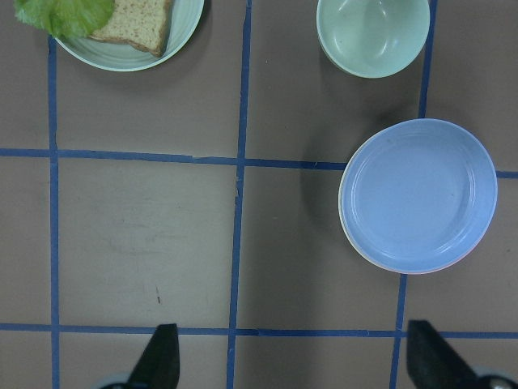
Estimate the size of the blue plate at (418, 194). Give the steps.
Real size ≈ 20.9 cm
Opposite edges: (339, 196), (496, 196)
Apparent size = 496 - 339 = 157 px
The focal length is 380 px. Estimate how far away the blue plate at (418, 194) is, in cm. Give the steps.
Distance = focal length × real size / apparent size = 380 × 20.9 / 157 = 50.6 cm
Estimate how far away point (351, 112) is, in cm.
50.8
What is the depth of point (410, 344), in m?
0.143
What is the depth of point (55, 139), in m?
0.488
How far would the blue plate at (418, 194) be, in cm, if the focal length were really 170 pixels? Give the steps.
Distance = focal length × real size / apparent size = 170 × 20.9 / 157 = 22.6 cm
